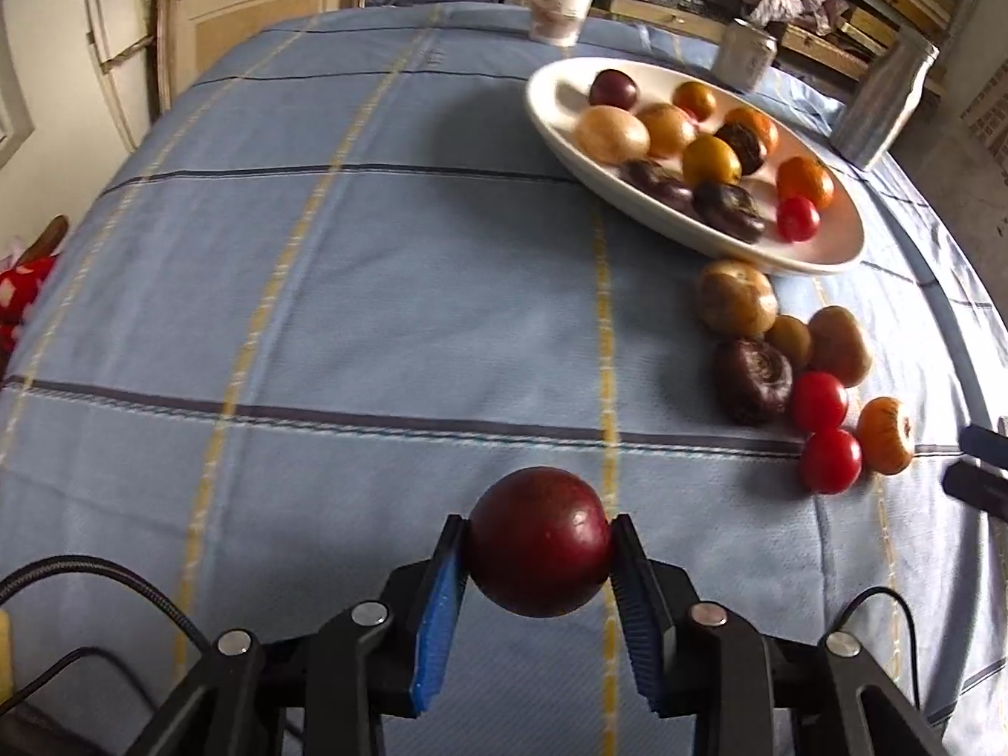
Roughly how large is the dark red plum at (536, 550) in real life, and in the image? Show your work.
Actual span ≈ 3.9 cm
Endpoints: (524, 616), (553, 467)
Span in pixels = sqrt((553 - 524)^2 + (616 - 467)^2) = 152 px
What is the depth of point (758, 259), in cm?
19.8
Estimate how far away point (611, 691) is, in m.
0.137
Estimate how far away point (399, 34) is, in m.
0.353
